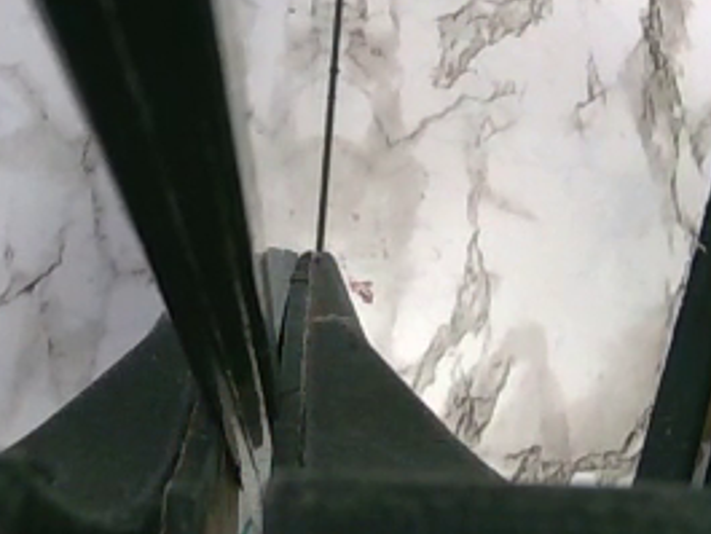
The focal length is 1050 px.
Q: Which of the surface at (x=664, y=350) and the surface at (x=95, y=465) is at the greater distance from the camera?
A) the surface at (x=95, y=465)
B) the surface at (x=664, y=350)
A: B) the surface at (x=664, y=350)
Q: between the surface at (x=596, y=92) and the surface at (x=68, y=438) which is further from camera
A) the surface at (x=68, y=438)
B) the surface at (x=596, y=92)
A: B) the surface at (x=596, y=92)
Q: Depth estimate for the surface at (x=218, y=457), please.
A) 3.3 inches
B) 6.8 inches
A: A) 3.3 inches
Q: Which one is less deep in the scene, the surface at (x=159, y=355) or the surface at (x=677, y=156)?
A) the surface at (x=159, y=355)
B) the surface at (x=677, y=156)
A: A) the surface at (x=159, y=355)
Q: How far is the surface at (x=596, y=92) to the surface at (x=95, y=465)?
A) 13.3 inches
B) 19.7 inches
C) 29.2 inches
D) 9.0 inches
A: A) 13.3 inches
